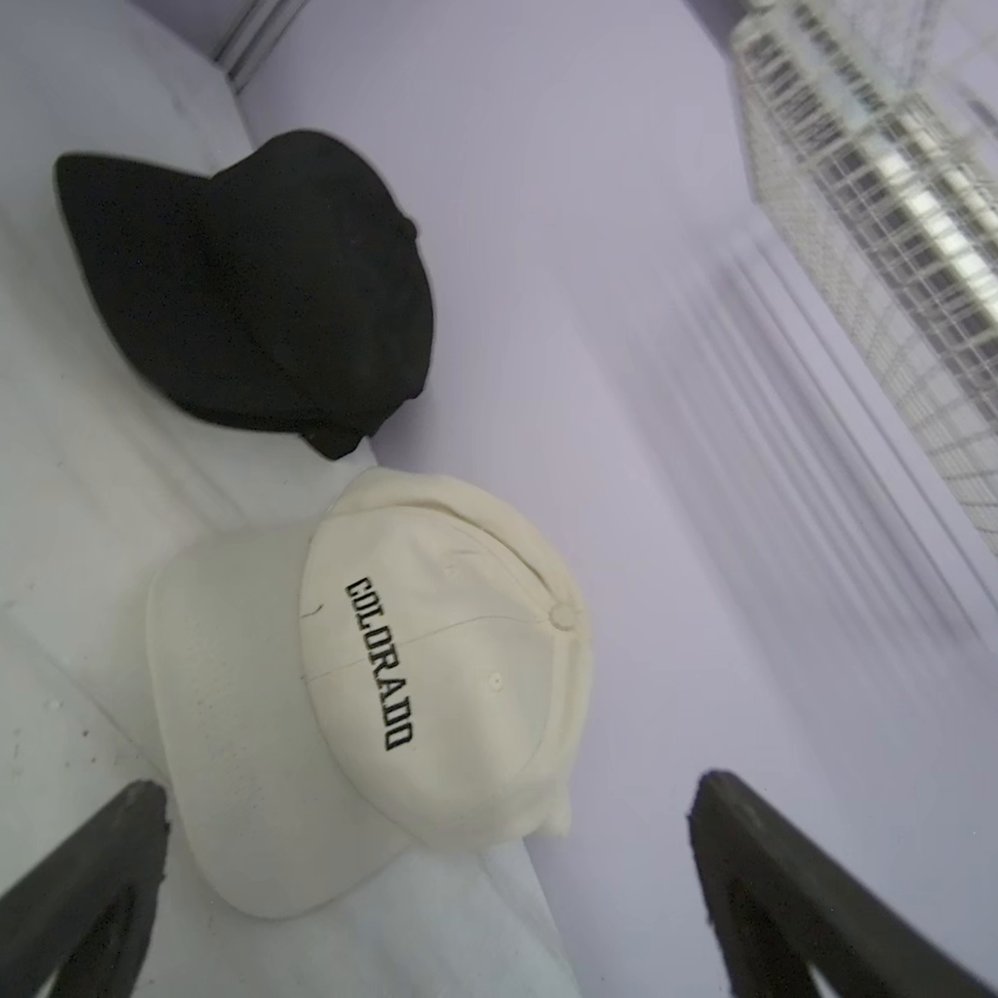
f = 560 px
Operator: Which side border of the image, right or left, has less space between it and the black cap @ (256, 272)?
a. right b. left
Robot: b
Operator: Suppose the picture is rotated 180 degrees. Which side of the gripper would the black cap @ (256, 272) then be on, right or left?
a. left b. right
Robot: b
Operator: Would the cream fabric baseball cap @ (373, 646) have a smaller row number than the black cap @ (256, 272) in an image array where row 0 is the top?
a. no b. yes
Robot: a
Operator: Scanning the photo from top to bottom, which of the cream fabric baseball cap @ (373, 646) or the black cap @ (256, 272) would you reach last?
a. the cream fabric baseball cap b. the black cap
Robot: a
